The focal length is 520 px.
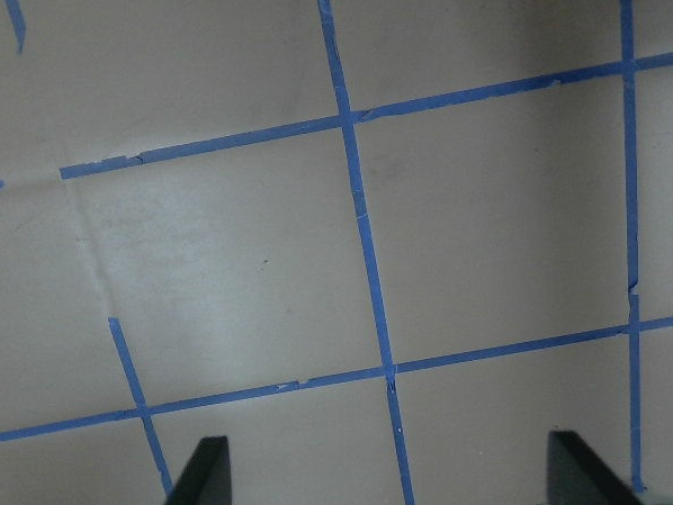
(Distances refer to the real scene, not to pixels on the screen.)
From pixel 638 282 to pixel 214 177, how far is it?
0.400 m

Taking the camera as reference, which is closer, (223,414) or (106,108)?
(106,108)

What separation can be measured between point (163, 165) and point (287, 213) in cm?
11.2

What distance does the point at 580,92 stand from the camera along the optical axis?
0.432 metres

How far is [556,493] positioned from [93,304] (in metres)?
0.449

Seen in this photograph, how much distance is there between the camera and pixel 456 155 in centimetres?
44.7

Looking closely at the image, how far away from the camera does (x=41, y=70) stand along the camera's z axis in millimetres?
427

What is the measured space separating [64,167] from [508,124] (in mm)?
378

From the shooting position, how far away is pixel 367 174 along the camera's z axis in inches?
17.78

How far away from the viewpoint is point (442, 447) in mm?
533

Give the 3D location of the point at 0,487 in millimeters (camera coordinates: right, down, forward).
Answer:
(-349, 245, 542)

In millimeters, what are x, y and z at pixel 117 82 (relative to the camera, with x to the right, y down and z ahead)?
(-178, -138, 429)

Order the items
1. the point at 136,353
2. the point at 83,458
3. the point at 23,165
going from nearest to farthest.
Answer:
the point at 23,165 < the point at 136,353 < the point at 83,458

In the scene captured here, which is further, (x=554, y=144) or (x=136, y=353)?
(x=136, y=353)

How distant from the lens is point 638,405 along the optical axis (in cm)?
52.1

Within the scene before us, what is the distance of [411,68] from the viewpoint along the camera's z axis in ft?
1.399

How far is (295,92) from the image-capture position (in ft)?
1.418

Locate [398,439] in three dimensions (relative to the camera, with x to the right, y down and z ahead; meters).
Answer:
(0.064, 0.191, 0.530)

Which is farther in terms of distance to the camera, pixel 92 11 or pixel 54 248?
pixel 54 248

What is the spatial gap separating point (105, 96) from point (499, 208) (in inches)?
13.64

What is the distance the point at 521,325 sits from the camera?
49.4cm

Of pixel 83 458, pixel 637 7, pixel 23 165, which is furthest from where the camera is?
pixel 83 458

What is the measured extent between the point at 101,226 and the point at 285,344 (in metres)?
0.196
